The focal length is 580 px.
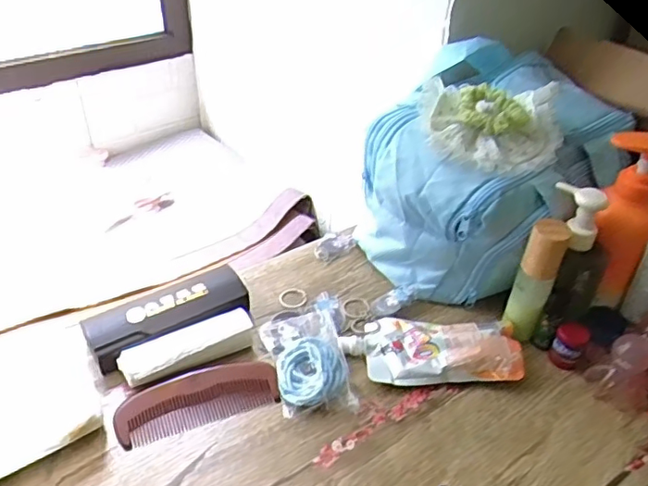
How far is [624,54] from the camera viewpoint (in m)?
0.741

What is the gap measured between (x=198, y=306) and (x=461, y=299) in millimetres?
279

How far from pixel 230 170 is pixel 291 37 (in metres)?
0.315

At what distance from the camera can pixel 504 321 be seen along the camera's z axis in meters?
0.587

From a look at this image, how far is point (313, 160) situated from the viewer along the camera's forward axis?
42.45 inches

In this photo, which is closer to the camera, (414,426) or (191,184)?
(414,426)

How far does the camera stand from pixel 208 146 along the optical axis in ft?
4.297

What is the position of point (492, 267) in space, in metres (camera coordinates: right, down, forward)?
(0.172, 0.025, 0.595)

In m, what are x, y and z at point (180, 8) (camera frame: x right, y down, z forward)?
(-0.302, -0.495, 1.211)

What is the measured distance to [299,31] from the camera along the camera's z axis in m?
0.998

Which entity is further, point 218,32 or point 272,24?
point 218,32

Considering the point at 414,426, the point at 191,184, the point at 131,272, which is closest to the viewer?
the point at 414,426

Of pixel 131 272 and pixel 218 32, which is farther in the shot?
pixel 218 32

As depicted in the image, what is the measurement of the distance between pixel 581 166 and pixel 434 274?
0.634 ft

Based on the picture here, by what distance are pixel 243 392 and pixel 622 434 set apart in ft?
1.109

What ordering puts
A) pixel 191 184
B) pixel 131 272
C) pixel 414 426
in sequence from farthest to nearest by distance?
pixel 191 184, pixel 131 272, pixel 414 426

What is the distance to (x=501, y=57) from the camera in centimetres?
66.7

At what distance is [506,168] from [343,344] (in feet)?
0.754

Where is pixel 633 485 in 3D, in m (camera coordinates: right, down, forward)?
(0.254, 0.199, 0.482)

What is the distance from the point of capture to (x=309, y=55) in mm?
997

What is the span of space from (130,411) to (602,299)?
0.465m

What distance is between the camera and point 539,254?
1.766 ft

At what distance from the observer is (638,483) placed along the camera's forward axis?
484mm
